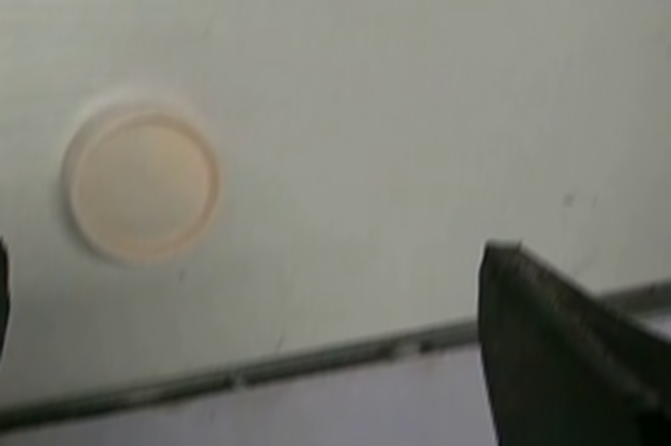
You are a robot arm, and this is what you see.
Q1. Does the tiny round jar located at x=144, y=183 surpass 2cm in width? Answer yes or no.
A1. Yes.

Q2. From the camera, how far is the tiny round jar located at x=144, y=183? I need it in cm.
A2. 30.4cm, roughly.

